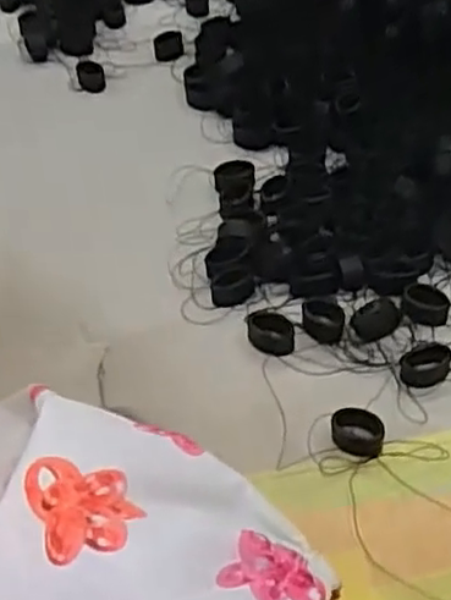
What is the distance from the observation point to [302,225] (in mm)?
385

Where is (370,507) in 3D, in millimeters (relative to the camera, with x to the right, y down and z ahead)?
(52, 74, 282)

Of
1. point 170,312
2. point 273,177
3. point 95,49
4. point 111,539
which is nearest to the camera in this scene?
point 111,539

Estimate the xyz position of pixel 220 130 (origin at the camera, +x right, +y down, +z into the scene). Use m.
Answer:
(-0.002, -0.090, 0.464)

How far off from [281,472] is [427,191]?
169 mm

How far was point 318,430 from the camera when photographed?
0.953ft

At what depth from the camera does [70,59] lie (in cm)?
52.7

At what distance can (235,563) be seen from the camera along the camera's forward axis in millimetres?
205

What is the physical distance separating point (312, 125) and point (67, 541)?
300 millimetres

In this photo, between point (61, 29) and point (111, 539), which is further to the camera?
point (61, 29)

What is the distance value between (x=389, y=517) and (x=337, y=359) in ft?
0.249

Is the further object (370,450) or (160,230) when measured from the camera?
(160,230)

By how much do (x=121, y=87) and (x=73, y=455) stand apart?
33.5cm

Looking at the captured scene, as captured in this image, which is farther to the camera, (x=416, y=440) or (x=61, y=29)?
(x=61, y=29)

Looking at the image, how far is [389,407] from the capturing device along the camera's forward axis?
305 mm

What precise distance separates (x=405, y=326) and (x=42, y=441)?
17.3 centimetres

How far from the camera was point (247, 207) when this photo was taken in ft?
1.317

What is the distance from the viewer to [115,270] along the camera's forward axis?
379mm

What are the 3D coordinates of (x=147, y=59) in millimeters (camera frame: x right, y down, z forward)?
(-46, -142, 526)

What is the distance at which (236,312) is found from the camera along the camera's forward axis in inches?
14.04

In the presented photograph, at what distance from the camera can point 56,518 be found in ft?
0.652

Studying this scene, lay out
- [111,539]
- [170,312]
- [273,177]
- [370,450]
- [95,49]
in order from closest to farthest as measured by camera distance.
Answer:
1. [111,539]
2. [370,450]
3. [170,312]
4. [273,177]
5. [95,49]
